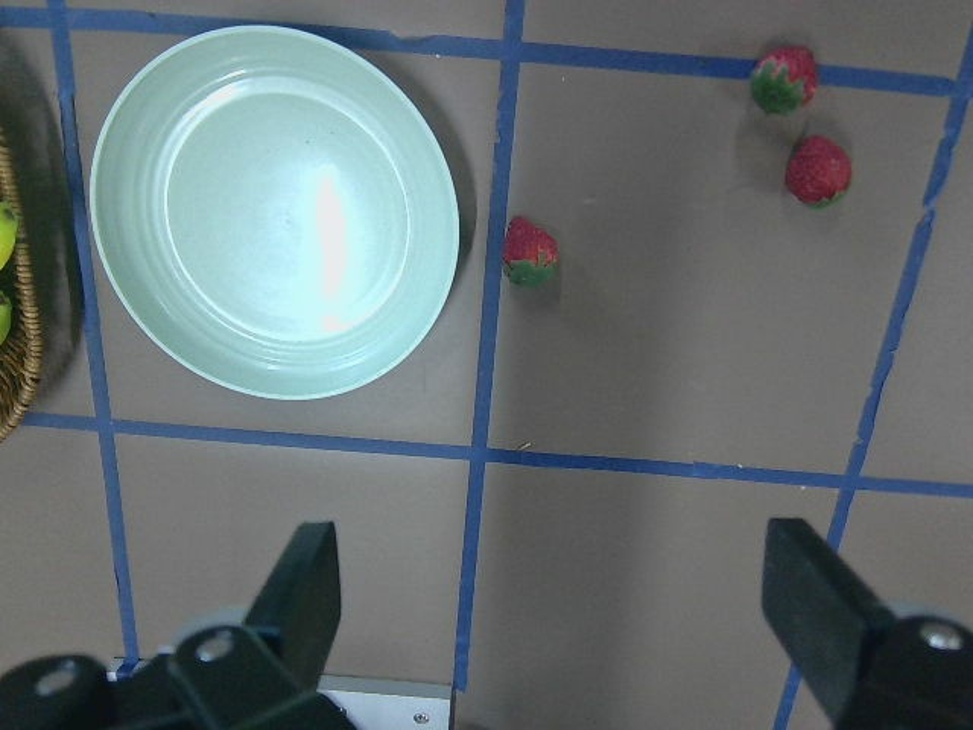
Suppose the image is mirrored so that its left and right trade places. Is the plate near (x=275, y=219) then on the left or right side?
=> Right.
If the goal is to get the strawberry near (x=785, y=75) farther from the photo's vertical midline, should I tap its left or right side?
=> Left.
